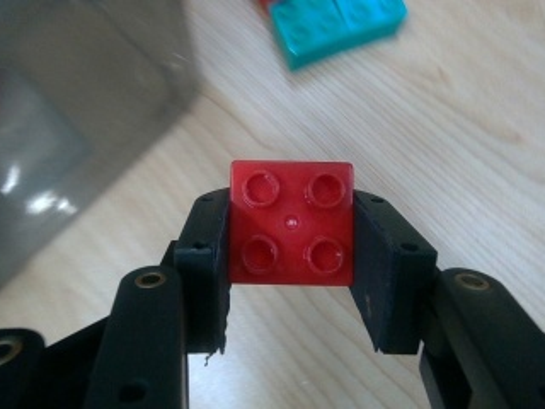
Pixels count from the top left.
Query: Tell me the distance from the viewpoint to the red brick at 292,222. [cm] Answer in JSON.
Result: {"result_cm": 10.3}
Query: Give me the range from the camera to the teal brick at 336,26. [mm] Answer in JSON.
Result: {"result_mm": 190}
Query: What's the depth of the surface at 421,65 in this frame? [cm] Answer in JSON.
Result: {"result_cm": 20.6}
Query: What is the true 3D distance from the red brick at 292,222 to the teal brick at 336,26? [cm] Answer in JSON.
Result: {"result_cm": 13.3}
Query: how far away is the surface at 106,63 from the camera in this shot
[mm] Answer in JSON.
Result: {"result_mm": 209}
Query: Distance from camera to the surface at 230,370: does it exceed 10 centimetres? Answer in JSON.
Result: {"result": true}
